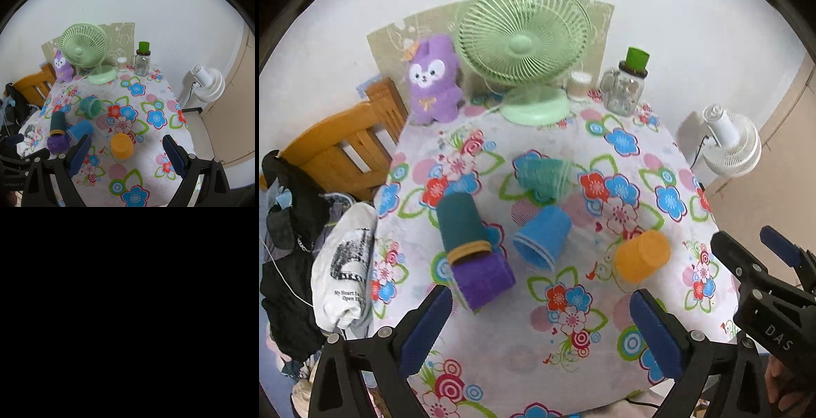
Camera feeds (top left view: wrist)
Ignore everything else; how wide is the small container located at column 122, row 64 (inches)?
2.2 in wide.
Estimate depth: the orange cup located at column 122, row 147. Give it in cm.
About 22.9 cm.
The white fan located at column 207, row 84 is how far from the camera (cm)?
Depth: 49.7 cm.
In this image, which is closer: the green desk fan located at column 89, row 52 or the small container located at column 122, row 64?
The green desk fan is nearer.
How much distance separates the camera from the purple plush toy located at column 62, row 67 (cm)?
Roughly 44.3 cm.
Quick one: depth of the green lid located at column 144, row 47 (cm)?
Estimated at 38.8 cm.
